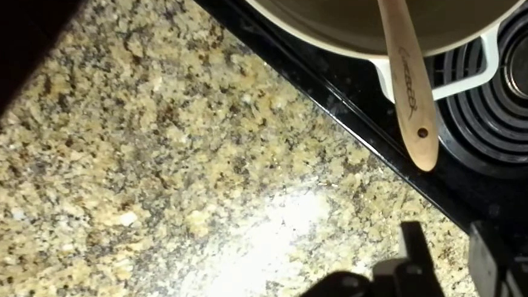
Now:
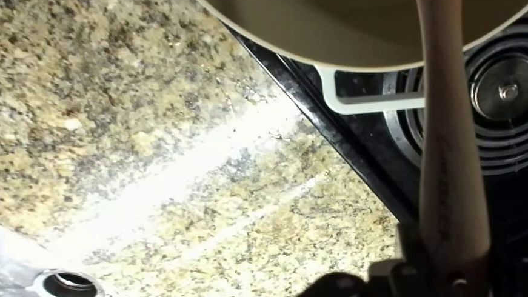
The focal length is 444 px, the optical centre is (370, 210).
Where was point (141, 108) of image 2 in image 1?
[193, 185]
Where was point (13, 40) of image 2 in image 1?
[69, 143]
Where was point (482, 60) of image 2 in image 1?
[508, 39]
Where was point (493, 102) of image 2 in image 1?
out of view
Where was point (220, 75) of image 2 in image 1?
[263, 132]
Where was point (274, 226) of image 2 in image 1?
hidden
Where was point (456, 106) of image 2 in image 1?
moved
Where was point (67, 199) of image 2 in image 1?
out of view
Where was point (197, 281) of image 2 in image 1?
out of view
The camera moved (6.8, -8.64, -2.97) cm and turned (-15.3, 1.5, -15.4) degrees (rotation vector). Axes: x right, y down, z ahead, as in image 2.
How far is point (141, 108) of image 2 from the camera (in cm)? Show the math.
Same point in image 1: (193, 185)
Lens distortion: small
With the camera's turn undone = (193, 185) rotated by (15.3, -1.5, 15.4) degrees = (198, 9)
Parallax in y = 9 - 108 = -99 px
Pixels from centre = 9 - 210 = -201 px
Depth = (focal length * move down - pixels from centre * move ahead) / parallax = (444 * (-8.64) - (-201) * (-2.97)) / (-99) = (-3836.16 - 596.97) / (-99) = -4433.13 / (-99) = 44.8 cm
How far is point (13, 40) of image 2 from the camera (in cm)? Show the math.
Same point in image 1: (69, 143)
Lens distortion: small
With the camera's turn undone = (69, 143) rotated by (15.3, -1.5, 15.4) degrees = (67, -81)
Parallax in y = -81 - 40 = -121 px
Pixels from centre = -81 - 210 = -291 px
Depth = (focal length * move down - pixels from centre * move ahead) / parallax = (444 * (-8.64) - (-291) * (-2.97)) / (-121) = (-3836.16 - 864.27) / (-121) = -4700.43 / (-121) = 38.8 cm
